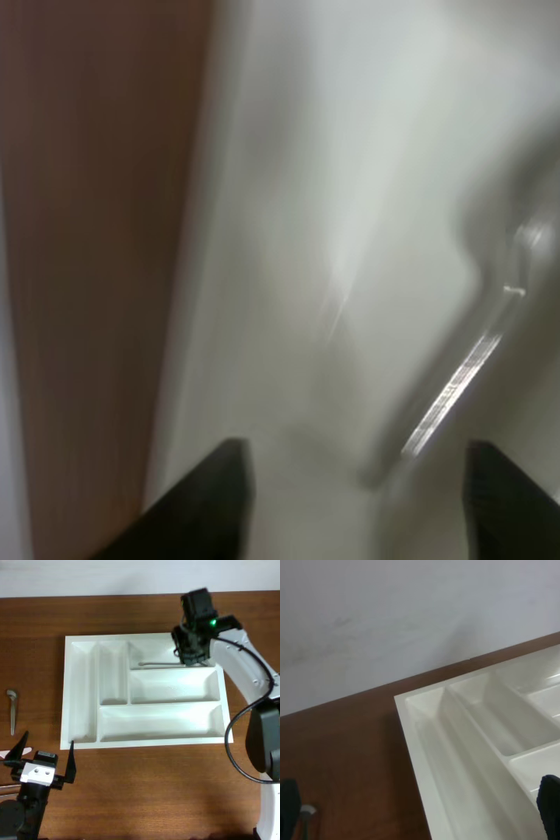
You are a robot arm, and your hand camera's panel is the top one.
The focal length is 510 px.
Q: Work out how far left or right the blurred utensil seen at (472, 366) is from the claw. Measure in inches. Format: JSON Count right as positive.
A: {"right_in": 1.6}
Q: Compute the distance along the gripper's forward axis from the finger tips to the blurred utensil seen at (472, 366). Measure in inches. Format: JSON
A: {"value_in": 3.0}
